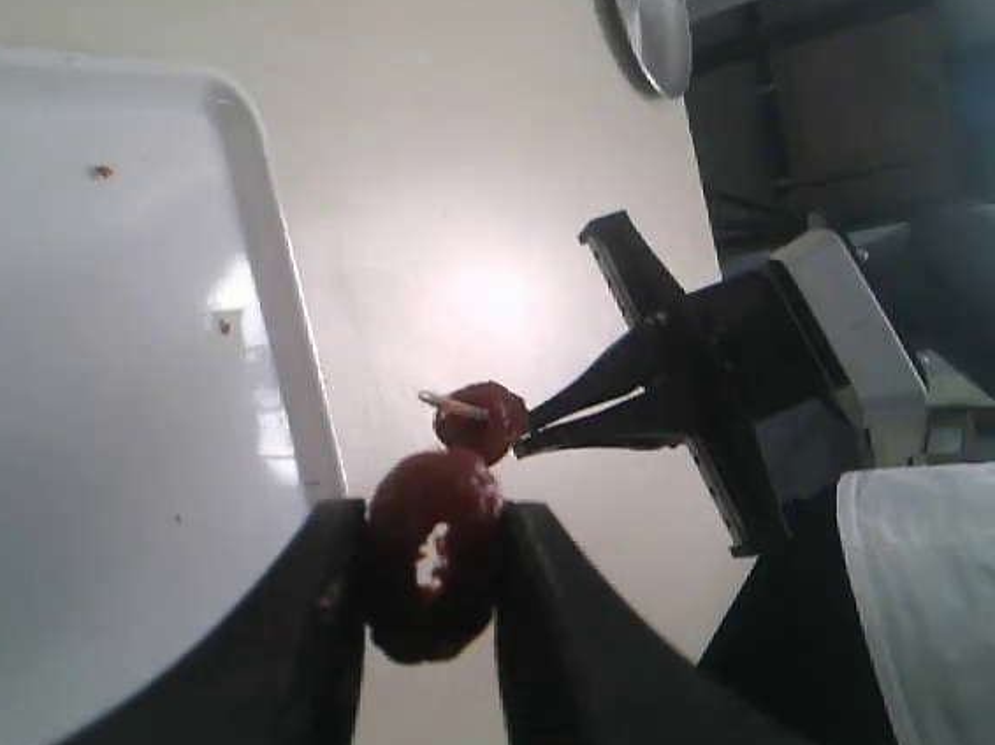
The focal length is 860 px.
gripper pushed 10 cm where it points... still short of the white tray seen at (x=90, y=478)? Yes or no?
Yes
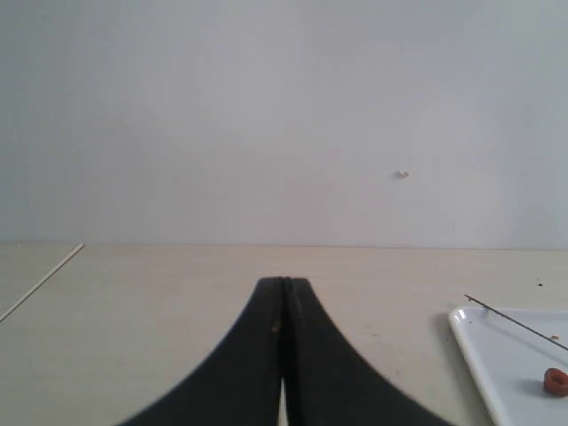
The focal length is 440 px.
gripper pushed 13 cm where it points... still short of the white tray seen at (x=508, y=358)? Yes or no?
Yes
